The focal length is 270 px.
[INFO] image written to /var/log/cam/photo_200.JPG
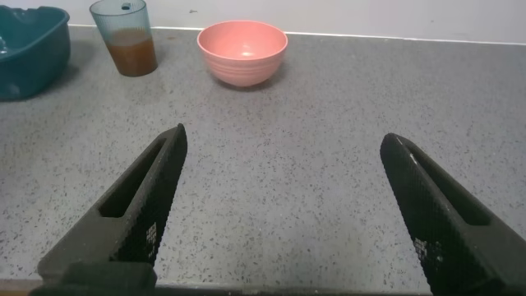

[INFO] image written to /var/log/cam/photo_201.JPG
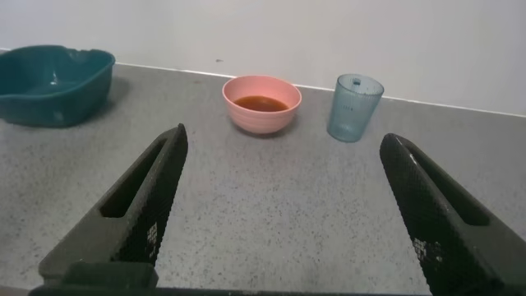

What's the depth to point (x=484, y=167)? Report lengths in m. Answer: 0.500 m from the camera.
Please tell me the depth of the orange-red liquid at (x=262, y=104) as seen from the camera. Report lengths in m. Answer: About 0.559 m.
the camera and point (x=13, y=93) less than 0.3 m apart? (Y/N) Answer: N
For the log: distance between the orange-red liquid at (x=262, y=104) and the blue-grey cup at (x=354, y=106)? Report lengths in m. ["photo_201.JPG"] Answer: Just about 0.186 m.
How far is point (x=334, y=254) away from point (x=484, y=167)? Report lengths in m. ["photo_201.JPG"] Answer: Roughly 0.385 m in a straight line.
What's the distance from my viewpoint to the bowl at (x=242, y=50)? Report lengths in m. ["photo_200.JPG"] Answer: Maybe 0.504 m.
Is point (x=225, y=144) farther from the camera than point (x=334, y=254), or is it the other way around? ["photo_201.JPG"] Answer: I'd go with point (x=225, y=144).
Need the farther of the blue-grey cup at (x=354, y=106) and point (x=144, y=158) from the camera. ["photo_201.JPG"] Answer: That would be the blue-grey cup at (x=354, y=106).
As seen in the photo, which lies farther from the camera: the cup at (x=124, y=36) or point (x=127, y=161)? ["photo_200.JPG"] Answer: The cup at (x=124, y=36) is further away.
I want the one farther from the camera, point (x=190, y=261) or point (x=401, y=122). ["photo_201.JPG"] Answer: Point (x=401, y=122), it's more distant.
